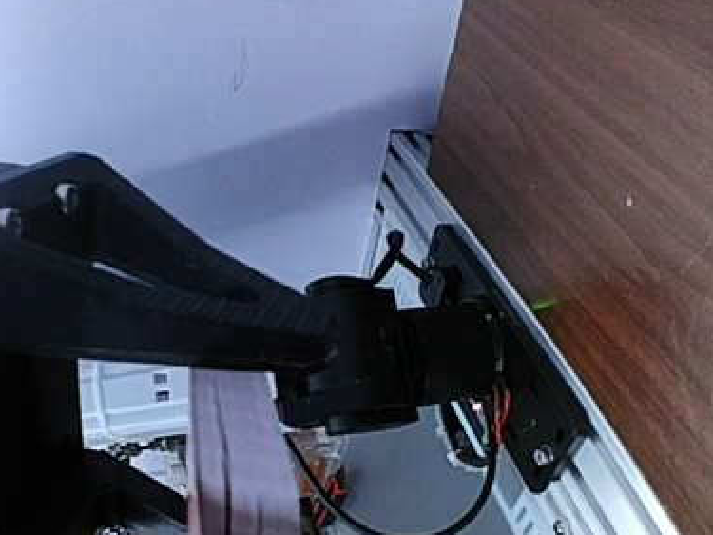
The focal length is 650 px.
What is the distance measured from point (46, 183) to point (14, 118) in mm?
395

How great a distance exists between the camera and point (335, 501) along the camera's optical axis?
0.762m

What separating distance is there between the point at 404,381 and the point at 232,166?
26.2 centimetres

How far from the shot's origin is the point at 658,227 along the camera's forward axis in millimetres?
282

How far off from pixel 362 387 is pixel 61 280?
0.253 meters

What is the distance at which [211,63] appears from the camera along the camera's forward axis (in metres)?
0.472

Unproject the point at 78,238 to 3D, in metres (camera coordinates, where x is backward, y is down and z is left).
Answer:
(-0.131, -0.006, 0.060)

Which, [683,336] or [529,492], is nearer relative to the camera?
[683,336]

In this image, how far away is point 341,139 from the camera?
55.1 cm

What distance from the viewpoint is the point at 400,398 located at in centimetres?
35.0

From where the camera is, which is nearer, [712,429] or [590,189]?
[712,429]

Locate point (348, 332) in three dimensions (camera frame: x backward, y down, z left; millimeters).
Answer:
(-348, 35, 4)

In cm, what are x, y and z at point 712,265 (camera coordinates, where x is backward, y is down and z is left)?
(-25.2, -0.1, -15.5)

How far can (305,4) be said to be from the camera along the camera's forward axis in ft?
1.510

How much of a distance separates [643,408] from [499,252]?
0.504ft

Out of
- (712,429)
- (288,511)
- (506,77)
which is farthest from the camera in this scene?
(506,77)

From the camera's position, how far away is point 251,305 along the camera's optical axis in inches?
4.49

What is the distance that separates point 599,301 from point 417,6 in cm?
28.6

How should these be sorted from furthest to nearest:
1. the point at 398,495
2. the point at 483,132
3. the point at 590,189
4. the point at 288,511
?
the point at 398,495 > the point at 483,132 > the point at 590,189 > the point at 288,511

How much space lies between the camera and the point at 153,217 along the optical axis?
0.439ft

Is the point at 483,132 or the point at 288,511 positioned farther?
the point at 483,132

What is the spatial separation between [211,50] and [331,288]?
0.225 meters

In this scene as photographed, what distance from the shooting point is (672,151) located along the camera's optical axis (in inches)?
10.61
